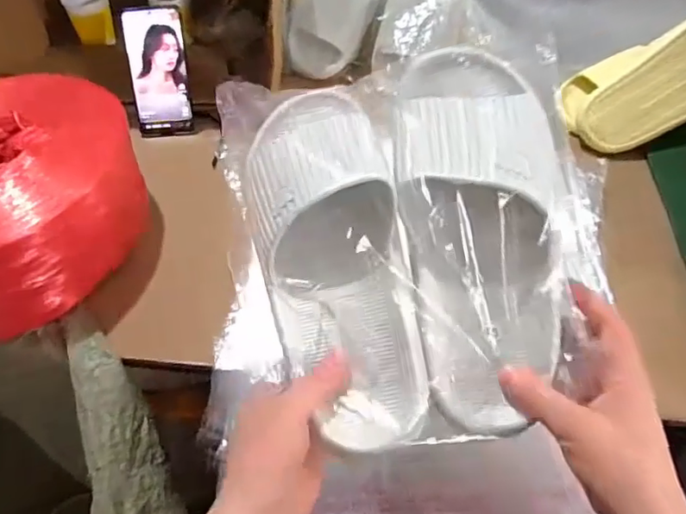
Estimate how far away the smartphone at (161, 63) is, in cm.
71.0
